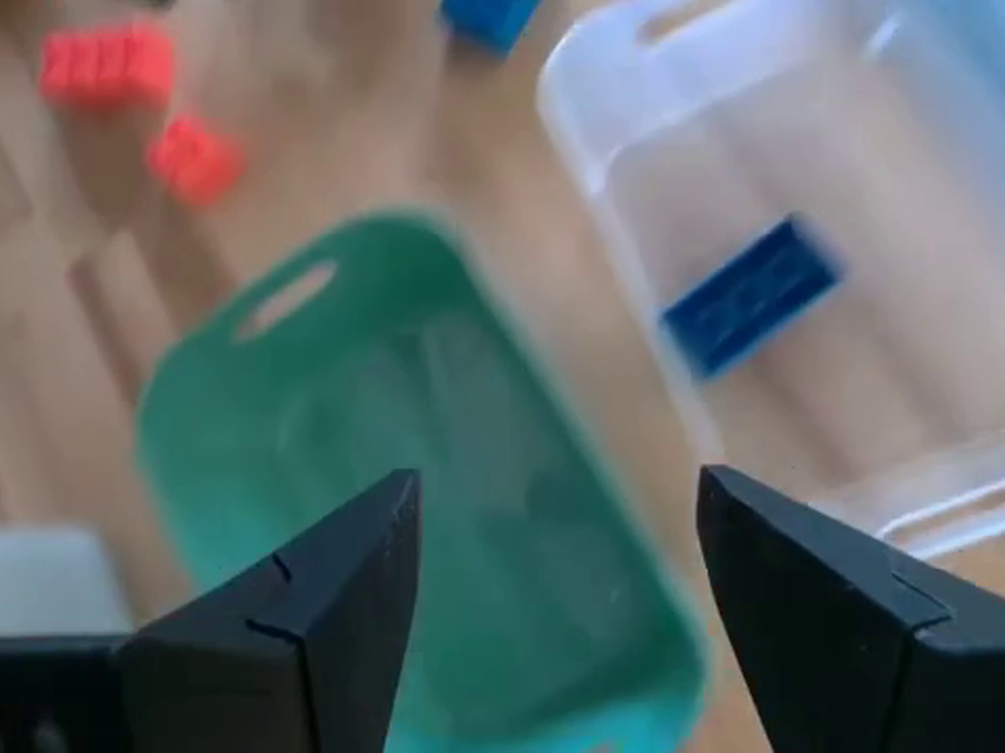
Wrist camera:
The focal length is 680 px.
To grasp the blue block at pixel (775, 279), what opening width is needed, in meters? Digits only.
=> 0.031
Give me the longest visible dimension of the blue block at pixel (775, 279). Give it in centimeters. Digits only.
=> 6.4
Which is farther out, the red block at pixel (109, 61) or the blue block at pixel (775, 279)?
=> red block
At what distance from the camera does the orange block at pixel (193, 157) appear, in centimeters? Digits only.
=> 32.4
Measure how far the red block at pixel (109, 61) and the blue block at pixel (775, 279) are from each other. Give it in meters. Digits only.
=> 0.338
